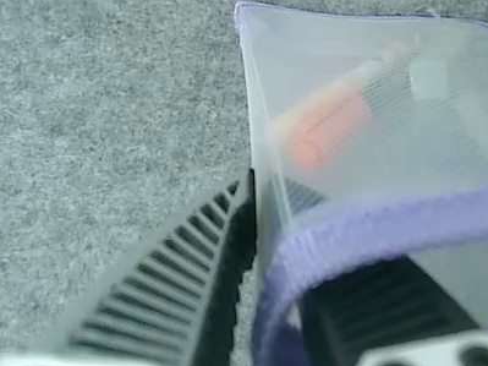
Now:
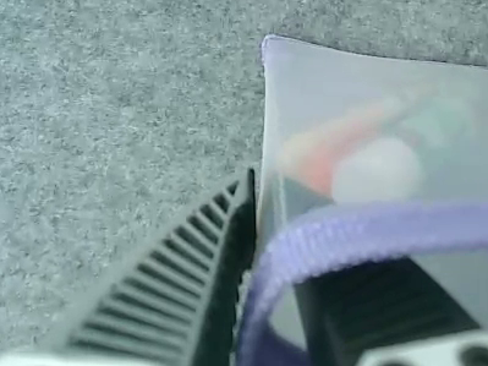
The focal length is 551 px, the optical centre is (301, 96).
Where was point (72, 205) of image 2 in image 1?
[17, 247]
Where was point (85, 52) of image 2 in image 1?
[6, 87]
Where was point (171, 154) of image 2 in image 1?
[113, 178]
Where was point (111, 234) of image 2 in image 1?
[62, 270]
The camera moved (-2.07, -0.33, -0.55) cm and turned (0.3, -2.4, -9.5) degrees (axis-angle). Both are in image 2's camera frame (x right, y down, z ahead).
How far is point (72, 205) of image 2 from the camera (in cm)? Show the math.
Match in image 1: (17, 247)
Lens distortion: small
Without the rotation = (17, 247) rotated by (-0.3, 2.4, 9.5) degrees = (25, 201)
Disparity in x = 25 - 72 = -47 px
Pixels from centre = 25 - 301 = -276 px
Depth = (focal length * move right - pixels from centre * move ahead) / disparity = (551 * (-2.07) - (-276) * (-0.55)) / (-47) = (-1140.57 - 151.8) / (-47) = -1292.37 / (-47) = 27.5 cm
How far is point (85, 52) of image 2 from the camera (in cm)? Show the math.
Match in image 1: (6, 87)
Lens distortion: small
Without the rotation = (6, 87) rotated by (-0.3, 2.4, 9.5) degrees = (40, 44)
Disparity in x = 40 - 85 = -45 px
Pixels from centre = 40 - 301 = -261 px
Depth = (focal length * move right - pixels from centre * move ahead) / disparity = (551 * (-2.07) - (-261) * (-0.55)) / (-45) = (-1140.57 - 143.55) / (-45) = -1284.12 / (-45) = 28.5 cm
